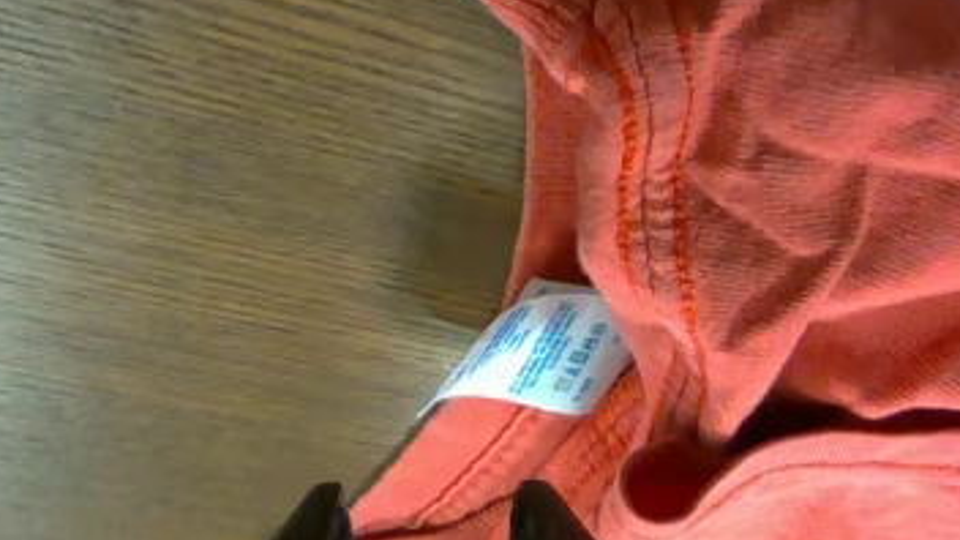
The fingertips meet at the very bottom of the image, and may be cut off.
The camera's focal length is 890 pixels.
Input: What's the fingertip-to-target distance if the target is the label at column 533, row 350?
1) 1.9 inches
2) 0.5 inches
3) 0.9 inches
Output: 1
